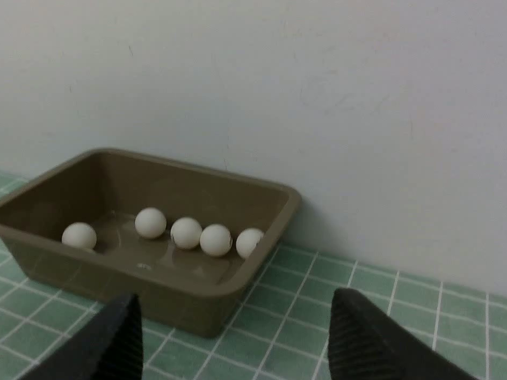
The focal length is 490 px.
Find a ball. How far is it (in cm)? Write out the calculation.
Pixel: (216, 238)
Edges: (216, 224), (216, 256)
Size in the image = 256 - 224 = 32 px
Actual size: about 3.1 cm
Depth = focal length * actual size / size in the image = 490 * 3.1 / 32 = 47.5 cm
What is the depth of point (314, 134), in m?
0.45
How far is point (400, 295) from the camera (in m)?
0.41
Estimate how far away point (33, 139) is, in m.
0.61
